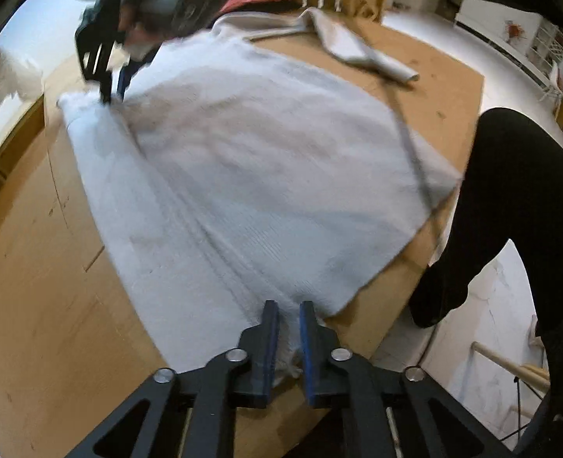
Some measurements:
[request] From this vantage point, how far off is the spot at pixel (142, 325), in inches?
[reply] Approximately 5.2in.
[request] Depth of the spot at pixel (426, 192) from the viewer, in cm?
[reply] Approximately 16.6cm.
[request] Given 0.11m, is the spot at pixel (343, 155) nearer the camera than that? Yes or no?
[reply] No.
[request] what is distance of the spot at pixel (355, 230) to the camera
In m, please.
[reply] Approximately 0.156m.
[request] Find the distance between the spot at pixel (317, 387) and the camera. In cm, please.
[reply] Approximately 6.5cm.
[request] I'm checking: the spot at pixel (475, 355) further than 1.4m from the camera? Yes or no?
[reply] No.
